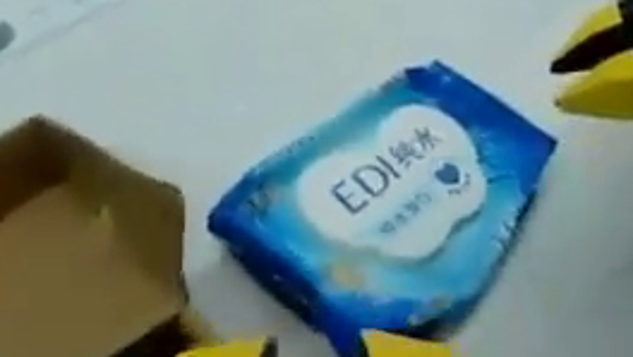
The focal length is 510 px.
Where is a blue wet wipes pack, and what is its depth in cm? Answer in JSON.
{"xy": [380, 224], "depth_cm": 23.3}
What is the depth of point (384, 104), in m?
0.288
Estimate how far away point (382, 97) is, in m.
0.291
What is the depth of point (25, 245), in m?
0.216
